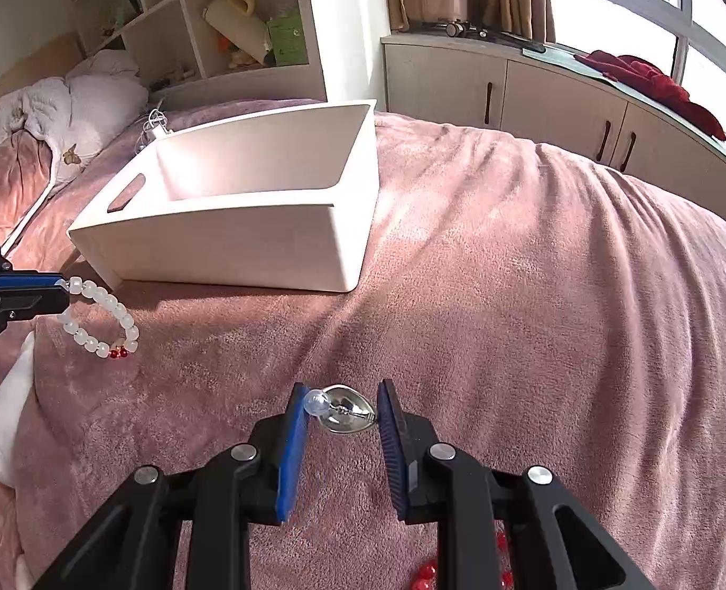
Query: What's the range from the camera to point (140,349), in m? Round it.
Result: ~0.23 m
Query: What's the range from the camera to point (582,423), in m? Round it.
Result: ~0.16 m
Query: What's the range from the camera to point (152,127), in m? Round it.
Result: ~0.50 m
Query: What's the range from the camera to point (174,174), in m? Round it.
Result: ~0.36 m
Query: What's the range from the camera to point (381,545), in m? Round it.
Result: ~0.14 m
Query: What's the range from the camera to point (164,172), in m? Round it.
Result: ~0.35 m
